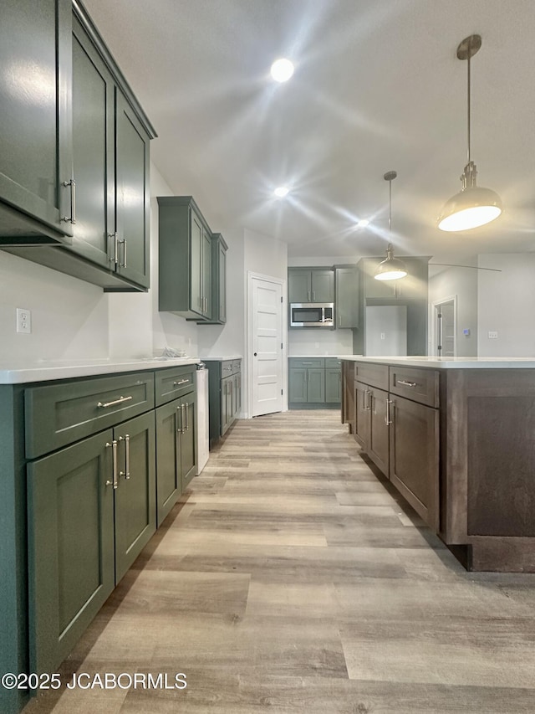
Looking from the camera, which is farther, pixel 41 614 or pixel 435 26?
pixel 435 26

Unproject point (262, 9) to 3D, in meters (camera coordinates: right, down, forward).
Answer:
(-0.03, -1.87, 1.62)

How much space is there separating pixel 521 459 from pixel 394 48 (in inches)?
94.0

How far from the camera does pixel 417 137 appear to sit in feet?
8.53

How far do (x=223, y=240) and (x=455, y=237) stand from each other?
12.3 ft

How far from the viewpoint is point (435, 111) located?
2.31 meters

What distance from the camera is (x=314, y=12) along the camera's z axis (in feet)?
5.36

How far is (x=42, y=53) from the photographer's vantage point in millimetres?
1014

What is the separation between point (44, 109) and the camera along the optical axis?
1.03 metres

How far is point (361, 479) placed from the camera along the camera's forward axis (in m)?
2.32

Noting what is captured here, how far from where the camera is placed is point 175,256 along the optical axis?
2.91 m

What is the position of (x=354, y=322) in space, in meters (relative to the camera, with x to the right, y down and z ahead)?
(1.60, -0.63, 5.50)

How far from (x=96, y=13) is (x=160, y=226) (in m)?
1.41

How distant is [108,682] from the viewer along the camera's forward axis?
2.97ft

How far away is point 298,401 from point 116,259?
4145mm

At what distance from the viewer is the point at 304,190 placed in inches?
137

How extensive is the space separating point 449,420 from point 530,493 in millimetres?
478

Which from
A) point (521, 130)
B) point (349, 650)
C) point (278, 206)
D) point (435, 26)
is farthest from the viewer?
point (278, 206)

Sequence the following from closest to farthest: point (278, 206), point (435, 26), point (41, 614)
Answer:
point (41, 614) < point (435, 26) < point (278, 206)

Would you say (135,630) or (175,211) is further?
(175,211)

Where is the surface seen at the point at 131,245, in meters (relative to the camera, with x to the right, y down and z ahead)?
(-0.78, -0.64, 1.73)

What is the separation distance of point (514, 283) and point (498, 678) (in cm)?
671

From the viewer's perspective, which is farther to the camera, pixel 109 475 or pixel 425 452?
pixel 425 452
